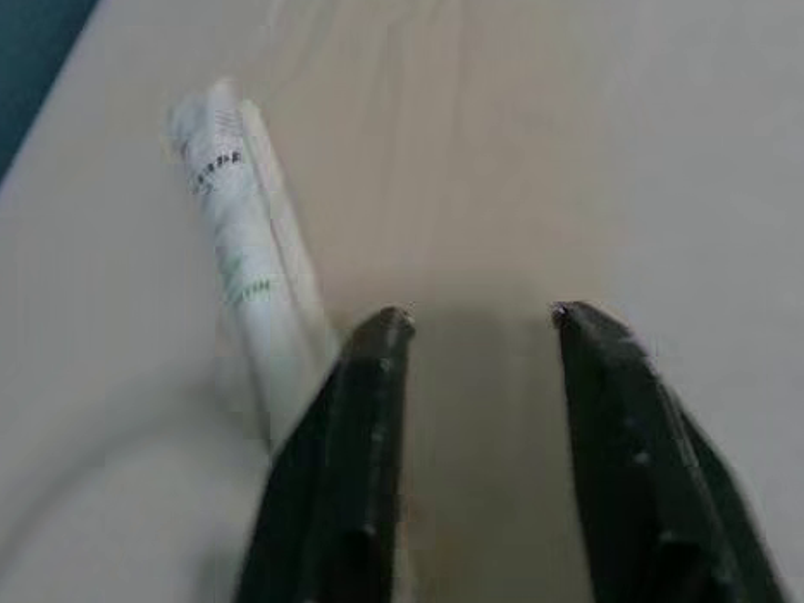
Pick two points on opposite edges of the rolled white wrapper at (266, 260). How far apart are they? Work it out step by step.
Real size ≈ 1.8 cm
Endpoints: (220, 275), (306, 248)
Apparent size = √((306 − 220)² + (275 − 248)²) = 90 px
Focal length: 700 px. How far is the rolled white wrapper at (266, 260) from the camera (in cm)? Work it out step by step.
Distance from the camera = focal length × real size / apparent size = 700 × 1.8 / 90 = 14.0 cm
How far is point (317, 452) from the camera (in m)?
0.075
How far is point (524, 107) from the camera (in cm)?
14.7
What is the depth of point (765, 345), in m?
0.107
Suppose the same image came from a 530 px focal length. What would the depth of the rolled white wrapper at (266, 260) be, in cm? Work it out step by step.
Distance from the camera = focal length × real size / apparent size = 530 × 1.8 / 90 = 10.6 cm
